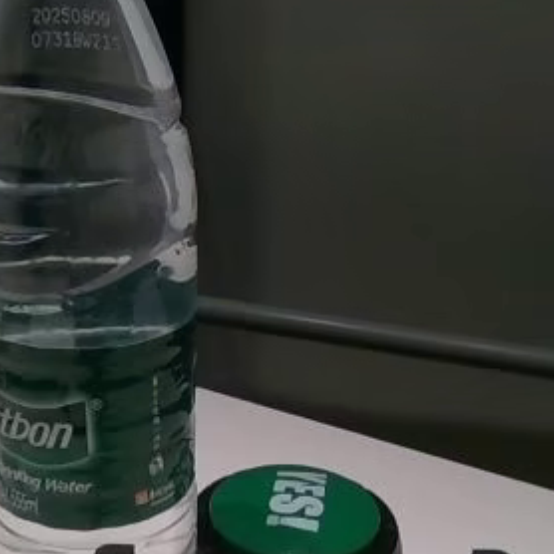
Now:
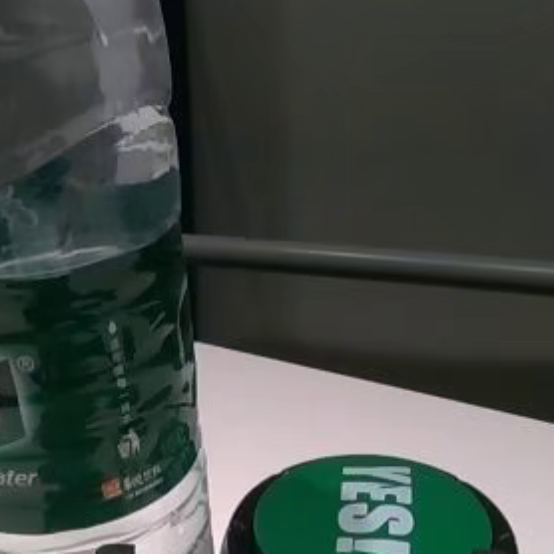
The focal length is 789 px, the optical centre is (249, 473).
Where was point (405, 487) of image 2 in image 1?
[320, 486]
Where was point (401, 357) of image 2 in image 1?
[360, 401]
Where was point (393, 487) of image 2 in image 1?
[311, 485]
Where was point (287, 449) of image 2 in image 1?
[242, 461]
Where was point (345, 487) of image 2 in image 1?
[277, 483]
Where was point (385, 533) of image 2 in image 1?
[302, 514]
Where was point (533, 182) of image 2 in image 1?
[478, 253]
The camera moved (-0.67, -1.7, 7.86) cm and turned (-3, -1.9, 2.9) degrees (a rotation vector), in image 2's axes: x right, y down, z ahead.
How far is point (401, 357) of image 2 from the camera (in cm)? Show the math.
Same point in image 1: (360, 401)
Lens distortion: small
Corrected for the turn = (360, 401) rotated by (3, 1.9, -2.9) degrees = (383, 352)
Shift in x = 383 − 401 = -18 px
Pixels from centre = 383 − 249 = 134 px
Depth = (focal length × move right − pixels from centre × move ahead) ÷ shift = (789 × (-0.67) − 134 × 7.86) ÷ (-18) = (-528.63 − 1053.24) ÷ (-18) = -1581.87 ÷ (-18) = 87.9 cm
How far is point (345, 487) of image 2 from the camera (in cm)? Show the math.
Same point in image 1: (277, 483)
Lens distortion: small
Corrected for the turn = (277, 483) rotated by (3, 1.9, -2.9) degrees = (303, 440)
Shift in y = 440 − 487 = -47 px
Pixels from centre = 440 − 473 = -33 px
Depth = (focal length × move down − pixels from centre × move ahead) ÷ shift = (789 × (-1.7) − (-33) × 7.86) ÷ (-47) = (-1341.3 − (-259.38)) ÷ (-47) = -1081.92 ÷ (-47) = 23.0 cm
